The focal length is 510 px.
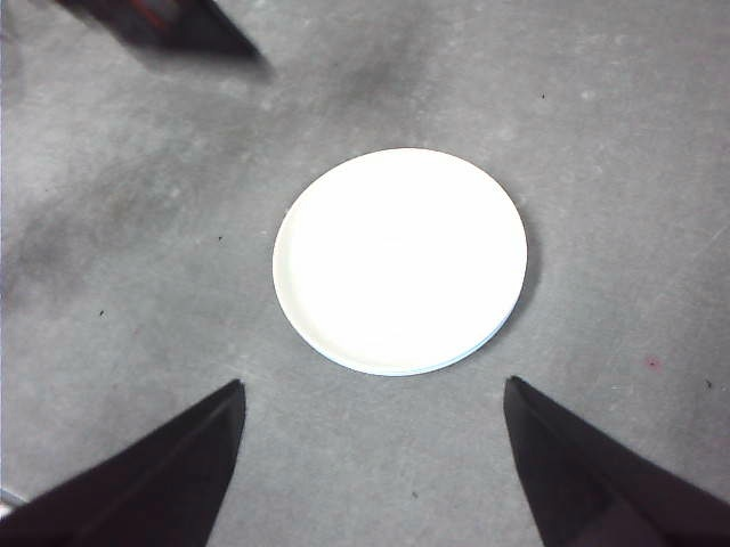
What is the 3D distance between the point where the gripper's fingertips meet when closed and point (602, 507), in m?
0.056

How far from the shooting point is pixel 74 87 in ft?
2.016

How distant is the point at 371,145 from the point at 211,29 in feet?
0.724

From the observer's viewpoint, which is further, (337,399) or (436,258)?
(436,258)

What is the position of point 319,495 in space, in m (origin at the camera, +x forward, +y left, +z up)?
(0.363, 0.038, -0.157)

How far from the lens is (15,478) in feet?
1.317

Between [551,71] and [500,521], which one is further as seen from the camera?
[551,71]

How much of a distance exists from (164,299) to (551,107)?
402 mm

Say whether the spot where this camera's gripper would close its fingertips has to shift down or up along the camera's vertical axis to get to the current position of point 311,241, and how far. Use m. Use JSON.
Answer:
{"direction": "up", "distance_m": 0.057}

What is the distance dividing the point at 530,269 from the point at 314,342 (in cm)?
18.5

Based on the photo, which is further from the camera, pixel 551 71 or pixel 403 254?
pixel 551 71

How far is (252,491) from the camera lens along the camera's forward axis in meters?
0.371

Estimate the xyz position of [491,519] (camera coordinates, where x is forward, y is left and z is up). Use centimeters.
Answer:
(34.0, -7.7, -16.3)

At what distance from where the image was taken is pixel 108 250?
0.491 metres

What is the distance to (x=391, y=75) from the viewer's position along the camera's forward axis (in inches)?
21.62

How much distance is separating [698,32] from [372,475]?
0.524 meters

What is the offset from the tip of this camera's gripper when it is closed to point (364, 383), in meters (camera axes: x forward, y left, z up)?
(0.274, 0.008, -0.057)

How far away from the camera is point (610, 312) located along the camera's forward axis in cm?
39.3

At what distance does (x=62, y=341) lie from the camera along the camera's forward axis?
17.86 inches

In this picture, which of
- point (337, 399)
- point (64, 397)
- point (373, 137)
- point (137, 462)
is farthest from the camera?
point (373, 137)

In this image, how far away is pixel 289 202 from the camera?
48.9cm

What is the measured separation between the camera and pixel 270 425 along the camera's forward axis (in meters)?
0.392

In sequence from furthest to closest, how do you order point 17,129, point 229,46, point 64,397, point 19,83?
point 19,83 > point 17,129 > point 64,397 > point 229,46

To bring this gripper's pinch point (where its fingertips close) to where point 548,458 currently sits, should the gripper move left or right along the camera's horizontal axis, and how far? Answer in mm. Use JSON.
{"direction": "right", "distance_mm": 32}

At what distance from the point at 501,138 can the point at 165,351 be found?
1.174 ft

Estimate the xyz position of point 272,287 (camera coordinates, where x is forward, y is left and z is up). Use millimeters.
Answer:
(448, 89, -14)

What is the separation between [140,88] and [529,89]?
0.432m
